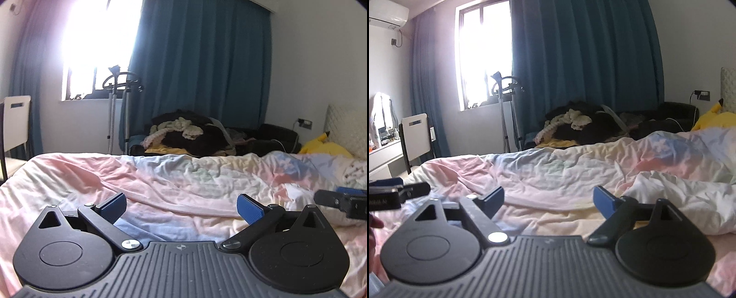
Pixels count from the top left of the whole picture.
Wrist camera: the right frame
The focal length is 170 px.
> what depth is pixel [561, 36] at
About 145.9 centimetres.
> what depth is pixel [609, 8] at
About 132.4 centimetres.
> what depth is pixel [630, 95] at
About 162.8 centimetres.
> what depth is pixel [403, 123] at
About 92.5 centimetres.
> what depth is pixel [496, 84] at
About 142.7 centimetres.
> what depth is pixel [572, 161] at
About 64.5 centimetres.
